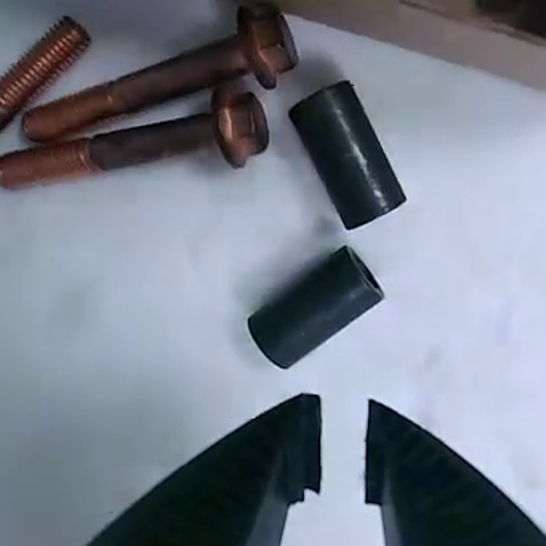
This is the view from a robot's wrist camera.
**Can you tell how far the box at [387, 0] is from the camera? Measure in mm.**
Around 131 mm.

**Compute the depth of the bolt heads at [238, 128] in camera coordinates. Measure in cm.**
Around 16.7 cm.

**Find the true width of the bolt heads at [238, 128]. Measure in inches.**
Around 0.5 in.

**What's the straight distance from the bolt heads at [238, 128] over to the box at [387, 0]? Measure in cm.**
Around 5.3 cm.

